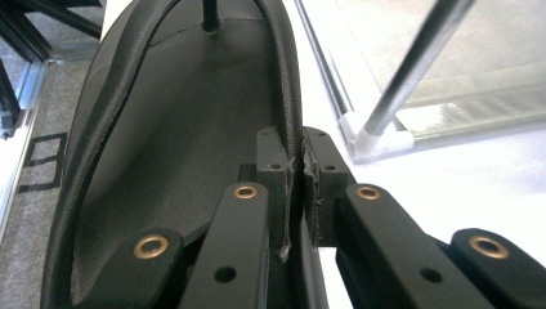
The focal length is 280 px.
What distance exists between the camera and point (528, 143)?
16.7 centimetres

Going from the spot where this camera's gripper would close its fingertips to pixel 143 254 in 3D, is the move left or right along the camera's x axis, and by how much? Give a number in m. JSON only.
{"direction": "left", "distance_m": 0.032}

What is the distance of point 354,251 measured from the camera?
0.224 feet

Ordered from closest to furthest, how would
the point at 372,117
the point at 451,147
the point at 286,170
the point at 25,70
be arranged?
the point at 286,170 → the point at 372,117 → the point at 451,147 → the point at 25,70

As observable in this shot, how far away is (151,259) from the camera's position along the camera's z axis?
0.06m

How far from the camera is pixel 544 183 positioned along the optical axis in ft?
0.51

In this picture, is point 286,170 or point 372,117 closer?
point 286,170

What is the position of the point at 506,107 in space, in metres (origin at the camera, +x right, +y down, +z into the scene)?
(0.146, -0.030, 0.173)

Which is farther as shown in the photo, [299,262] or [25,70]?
[25,70]

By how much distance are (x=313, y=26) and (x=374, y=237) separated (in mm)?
188

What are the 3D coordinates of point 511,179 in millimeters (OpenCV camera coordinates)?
(135, 14, 157)

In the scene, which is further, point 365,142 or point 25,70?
point 25,70

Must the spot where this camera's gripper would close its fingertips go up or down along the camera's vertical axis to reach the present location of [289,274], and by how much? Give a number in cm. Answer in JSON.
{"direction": "down", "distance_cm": 4.4}

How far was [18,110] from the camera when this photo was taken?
0.92m

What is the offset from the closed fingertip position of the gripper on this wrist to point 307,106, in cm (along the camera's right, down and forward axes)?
(1.7, -2.6, 6.9)

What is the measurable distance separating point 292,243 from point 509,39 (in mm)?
233

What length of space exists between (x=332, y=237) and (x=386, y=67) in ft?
0.49

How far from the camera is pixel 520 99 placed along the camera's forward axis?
0.18 meters

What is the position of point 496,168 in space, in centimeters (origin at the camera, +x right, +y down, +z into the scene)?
(12.9, 0.8, 16.0)

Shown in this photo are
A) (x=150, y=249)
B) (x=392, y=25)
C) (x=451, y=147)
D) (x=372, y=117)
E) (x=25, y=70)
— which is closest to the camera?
(x=150, y=249)

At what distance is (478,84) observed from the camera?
0.18 metres

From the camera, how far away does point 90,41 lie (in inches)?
42.22

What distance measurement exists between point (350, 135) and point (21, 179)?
1037 mm

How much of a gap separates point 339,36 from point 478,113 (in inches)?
4.15

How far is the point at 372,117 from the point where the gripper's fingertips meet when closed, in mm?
51

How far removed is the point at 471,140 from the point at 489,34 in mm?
101

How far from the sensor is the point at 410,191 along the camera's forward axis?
15.2 cm
